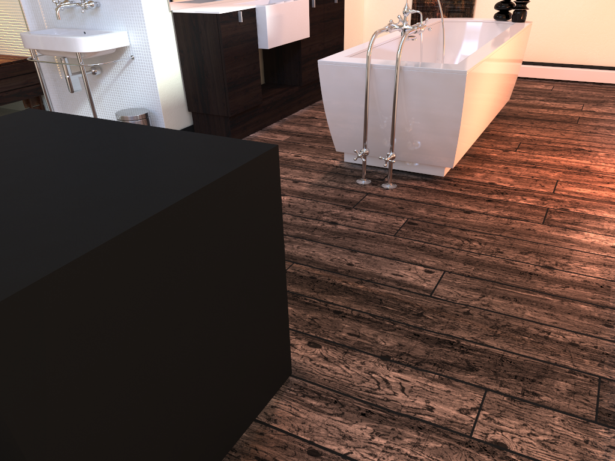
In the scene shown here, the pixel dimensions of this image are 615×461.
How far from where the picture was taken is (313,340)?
6.10 feet

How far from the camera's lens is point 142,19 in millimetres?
3278

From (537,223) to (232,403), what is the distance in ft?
6.08

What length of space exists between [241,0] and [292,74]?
0.69 m

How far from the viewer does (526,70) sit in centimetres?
534

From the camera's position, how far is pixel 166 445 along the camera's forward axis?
1.18 m

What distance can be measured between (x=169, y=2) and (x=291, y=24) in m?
0.92

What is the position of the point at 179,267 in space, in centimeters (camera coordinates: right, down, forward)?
(-25, 3, 104)

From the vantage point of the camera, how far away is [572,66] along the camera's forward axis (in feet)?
17.1

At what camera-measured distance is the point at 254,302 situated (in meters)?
1.36

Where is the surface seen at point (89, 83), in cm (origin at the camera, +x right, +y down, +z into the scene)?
(-153, -119, 375)

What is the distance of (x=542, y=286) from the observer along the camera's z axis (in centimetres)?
211

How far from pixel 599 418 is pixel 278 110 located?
10.8 ft

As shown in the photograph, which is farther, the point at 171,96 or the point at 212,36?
the point at 171,96

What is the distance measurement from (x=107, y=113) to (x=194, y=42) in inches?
33.6

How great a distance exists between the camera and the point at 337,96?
2.98 meters

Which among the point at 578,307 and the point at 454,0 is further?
the point at 454,0

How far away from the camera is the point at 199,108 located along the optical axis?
3723 mm

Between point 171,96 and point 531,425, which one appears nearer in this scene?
point 531,425

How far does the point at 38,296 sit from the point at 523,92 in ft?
16.5

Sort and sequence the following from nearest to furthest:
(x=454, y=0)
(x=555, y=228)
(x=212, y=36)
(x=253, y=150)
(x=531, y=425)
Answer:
1. (x=253, y=150)
2. (x=531, y=425)
3. (x=555, y=228)
4. (x=212, y=36)
5. (x=454, y=0)

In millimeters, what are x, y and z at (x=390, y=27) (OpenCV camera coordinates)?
(442, -1199, 2849)

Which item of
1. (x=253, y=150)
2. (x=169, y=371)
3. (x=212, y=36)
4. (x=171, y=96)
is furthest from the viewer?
(x=171, y=96)
